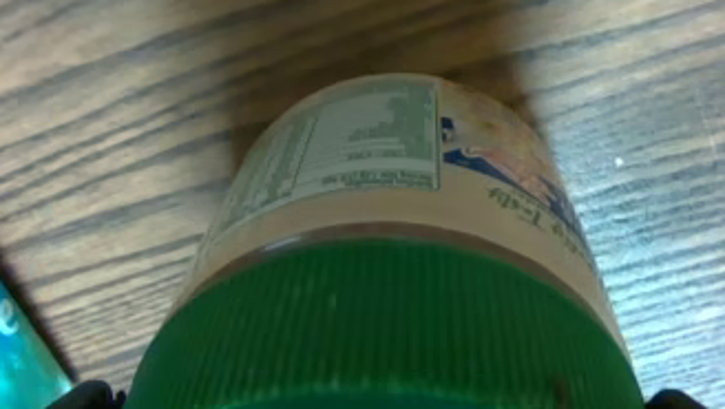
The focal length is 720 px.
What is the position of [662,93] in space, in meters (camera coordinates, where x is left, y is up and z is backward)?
(-0.058, 0.021, -0.134)

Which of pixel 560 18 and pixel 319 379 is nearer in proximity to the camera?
pixel 319 379

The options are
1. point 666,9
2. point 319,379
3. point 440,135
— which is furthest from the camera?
point 666,9

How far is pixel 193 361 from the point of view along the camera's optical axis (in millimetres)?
72

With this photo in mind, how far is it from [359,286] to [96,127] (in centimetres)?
9.3

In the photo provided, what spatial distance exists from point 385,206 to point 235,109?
6.7cm

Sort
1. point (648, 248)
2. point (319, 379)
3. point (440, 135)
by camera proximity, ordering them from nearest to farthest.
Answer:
point (319, 379) → point (440, 135) → point (648, 248)

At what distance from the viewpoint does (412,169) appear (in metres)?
0.091

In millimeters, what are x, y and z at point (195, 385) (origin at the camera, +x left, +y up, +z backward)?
(15, -17, -68)

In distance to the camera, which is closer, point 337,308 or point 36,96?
point 337,308

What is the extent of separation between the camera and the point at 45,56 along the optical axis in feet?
0.455

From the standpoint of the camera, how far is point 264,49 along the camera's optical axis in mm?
135

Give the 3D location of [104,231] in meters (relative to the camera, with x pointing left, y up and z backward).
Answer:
(0.055, -0.005, -0.157)

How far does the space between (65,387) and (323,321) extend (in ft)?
0.417

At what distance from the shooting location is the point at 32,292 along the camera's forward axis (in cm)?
16.6

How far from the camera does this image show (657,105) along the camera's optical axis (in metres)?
0.135

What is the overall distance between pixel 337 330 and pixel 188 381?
1.5 centimetres

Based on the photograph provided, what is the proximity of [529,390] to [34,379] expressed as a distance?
0.437 ft

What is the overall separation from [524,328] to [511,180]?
32 millimetres

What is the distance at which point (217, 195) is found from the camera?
151 mm

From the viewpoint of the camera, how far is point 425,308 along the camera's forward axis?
0.229ft

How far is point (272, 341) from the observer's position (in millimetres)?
69

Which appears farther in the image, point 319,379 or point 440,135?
point 440,135
